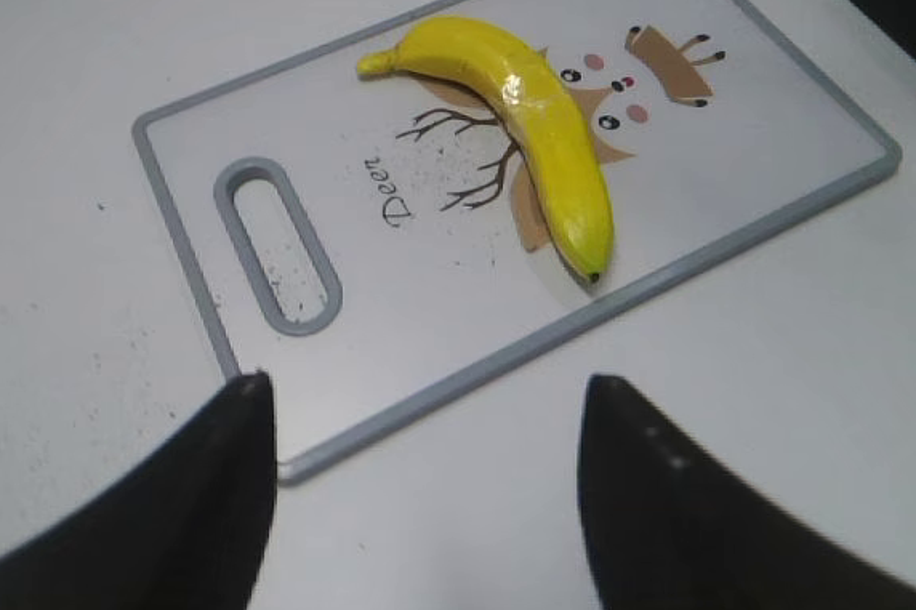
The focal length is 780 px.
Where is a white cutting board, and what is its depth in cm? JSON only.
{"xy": [445, 300], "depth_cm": 38.8}
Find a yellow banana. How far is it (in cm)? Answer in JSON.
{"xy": [470, 52], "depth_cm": 43.0}
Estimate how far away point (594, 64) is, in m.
0.461
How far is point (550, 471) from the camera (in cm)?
35.1
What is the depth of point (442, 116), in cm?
44.5
